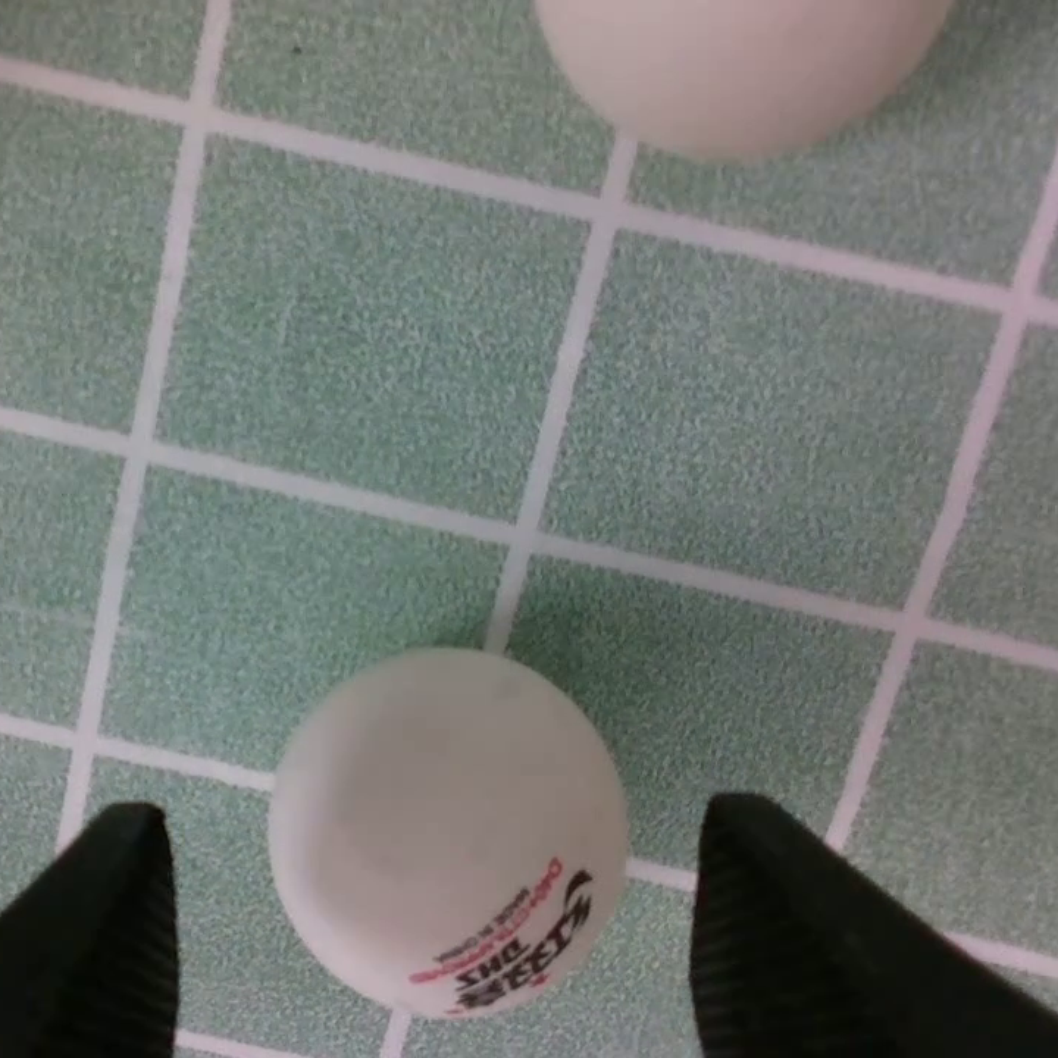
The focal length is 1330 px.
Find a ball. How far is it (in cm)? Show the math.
Location: (450, 820)
Endpoints: (269, 833), (628, 833)
Span in the image = 628 - 269 = 359 px
Actual span ≈ 3.9 cm
Depth = focal length * actual span / span in the image = 1330 * 3.9 / 359 = 14.4 cm
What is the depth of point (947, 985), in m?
0.083
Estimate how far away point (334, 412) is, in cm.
16.1
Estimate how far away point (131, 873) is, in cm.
10.1
